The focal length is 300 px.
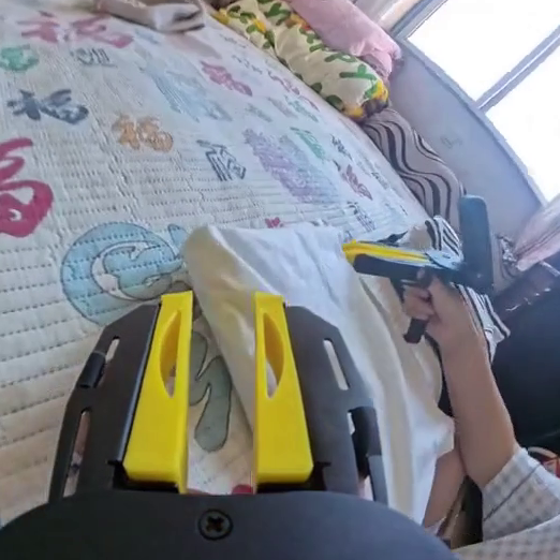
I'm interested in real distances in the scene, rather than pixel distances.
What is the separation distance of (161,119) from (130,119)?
2.00 inches

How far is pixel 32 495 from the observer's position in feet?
0.313

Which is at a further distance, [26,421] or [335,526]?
[26,421]

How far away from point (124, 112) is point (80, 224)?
20.5 centimetres

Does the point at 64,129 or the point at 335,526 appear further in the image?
the point at 64,129

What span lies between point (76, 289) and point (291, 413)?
186 millimetres

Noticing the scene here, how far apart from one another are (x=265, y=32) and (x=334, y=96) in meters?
0.518

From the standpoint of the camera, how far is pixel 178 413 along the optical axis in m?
0.069

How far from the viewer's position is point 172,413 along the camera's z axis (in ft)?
0.226

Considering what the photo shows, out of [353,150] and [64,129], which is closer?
[64,129]

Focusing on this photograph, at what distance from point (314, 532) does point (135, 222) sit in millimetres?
269

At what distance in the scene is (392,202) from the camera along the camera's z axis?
3.108ft

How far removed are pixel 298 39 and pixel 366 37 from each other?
1.275 ft

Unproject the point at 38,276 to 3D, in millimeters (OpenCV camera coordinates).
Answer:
(-168, -4, 165)

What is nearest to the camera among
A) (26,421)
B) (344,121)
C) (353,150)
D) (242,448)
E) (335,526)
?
(335,526)

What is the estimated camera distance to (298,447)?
0.066m

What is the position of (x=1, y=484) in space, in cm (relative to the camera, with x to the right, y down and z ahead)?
(-13.8, 10.8, 8.6)

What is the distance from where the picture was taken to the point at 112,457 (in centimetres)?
5.4

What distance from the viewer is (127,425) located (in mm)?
63

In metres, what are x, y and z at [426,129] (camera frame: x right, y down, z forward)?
(0.960, -0.938, 1.680)

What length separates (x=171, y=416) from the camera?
68mm

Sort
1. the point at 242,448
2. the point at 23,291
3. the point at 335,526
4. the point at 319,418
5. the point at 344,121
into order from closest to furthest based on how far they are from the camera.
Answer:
the point at 335,526 → the point at 319,418 → the point at 23,291 → the point at 242,448 → the point at 344,121

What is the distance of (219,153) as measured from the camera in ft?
1.296
